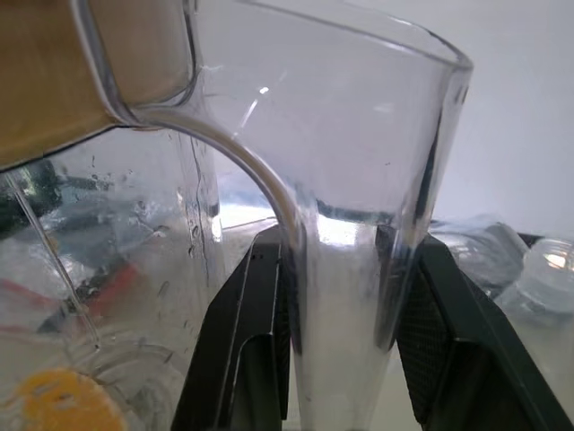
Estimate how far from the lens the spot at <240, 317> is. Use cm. 6.2 cm
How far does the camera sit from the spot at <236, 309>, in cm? 6.3 cm
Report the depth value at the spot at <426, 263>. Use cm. 7.0 cm
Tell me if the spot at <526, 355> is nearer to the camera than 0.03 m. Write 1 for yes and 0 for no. 0
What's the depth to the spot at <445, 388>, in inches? 2.5 in
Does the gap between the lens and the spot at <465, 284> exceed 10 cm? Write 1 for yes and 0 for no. 0
